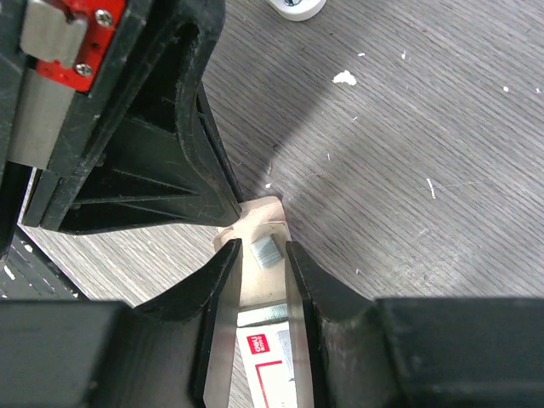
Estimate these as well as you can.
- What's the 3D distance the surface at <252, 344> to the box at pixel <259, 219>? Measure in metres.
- The vector from the surface at <252, 344> to the box at pixel <259, 219> has a length of 0.063 metres.
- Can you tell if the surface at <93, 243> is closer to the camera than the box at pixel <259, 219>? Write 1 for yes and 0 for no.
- 0
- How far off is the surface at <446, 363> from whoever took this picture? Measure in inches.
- Looking through the camera, the surface at <446, 363> is about 1.2 inches away.
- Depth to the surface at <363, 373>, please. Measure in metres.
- The estimated depth of the surface at <363, 373> from the camera is 0.043 metres.
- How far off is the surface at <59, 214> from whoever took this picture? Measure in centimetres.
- In camera coordinates, the surface at <59, 214> has a depth of 10.5 centimetres.
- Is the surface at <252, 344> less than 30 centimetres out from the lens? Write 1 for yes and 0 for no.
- 1
